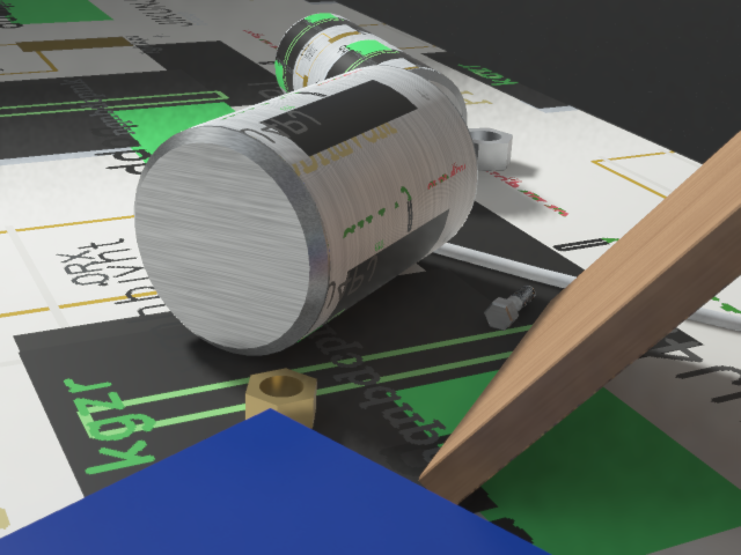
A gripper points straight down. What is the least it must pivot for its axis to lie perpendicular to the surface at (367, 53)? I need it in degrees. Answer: 19
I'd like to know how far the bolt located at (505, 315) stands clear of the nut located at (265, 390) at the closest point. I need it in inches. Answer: 3.2
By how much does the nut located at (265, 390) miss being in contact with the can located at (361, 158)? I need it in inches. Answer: 0.5
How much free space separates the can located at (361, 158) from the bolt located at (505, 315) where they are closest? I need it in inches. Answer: 1.2
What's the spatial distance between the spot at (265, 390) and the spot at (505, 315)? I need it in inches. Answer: 3.8
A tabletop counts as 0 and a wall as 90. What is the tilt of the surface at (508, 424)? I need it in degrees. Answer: 90
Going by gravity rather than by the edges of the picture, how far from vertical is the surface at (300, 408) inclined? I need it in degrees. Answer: 0
